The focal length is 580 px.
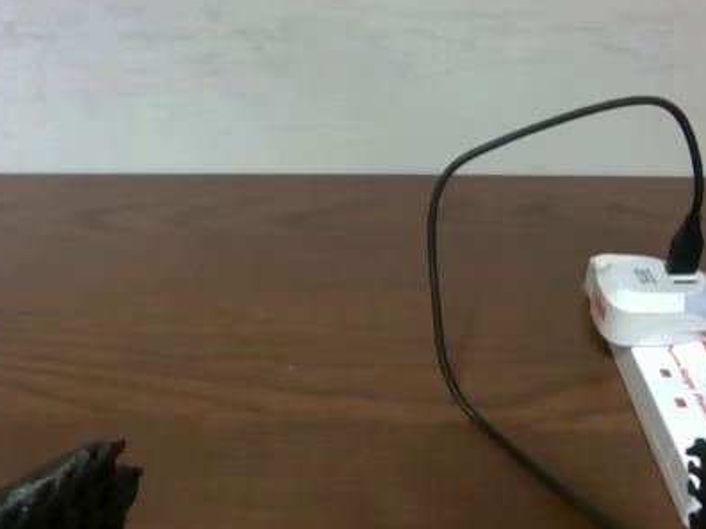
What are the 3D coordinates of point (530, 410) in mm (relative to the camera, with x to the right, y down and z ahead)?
(97, 80, 308)

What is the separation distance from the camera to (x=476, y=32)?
53.0cm

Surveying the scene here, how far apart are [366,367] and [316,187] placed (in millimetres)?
281

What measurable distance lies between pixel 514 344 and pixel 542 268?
0.096 metres

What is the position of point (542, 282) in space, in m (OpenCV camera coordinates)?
(0.139, 0.013, 0.413)

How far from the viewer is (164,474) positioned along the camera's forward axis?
29.8 cm

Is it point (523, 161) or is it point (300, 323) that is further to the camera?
point (523, 161)

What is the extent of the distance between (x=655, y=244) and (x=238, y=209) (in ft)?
1.220

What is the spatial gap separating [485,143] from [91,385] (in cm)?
41.4

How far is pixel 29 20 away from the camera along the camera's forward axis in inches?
22.63

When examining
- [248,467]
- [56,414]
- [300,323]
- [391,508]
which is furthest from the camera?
[300,323]

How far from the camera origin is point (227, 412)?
33.1 cm

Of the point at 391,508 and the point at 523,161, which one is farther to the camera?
the point at 523,161

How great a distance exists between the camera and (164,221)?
1.818 feet

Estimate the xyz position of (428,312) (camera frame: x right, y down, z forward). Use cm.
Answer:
(5.3, 3.3, 39.6)

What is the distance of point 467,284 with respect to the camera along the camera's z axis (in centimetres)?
42.2

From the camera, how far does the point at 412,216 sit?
0.520 m

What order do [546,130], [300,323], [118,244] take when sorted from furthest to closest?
[546,130] → [118,244] → [300,323]

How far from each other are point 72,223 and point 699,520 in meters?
0.582

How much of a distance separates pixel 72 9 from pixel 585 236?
1.674 feet

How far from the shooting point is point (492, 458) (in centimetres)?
28.4

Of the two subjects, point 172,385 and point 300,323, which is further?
point 300,323

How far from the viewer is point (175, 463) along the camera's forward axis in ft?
0.993
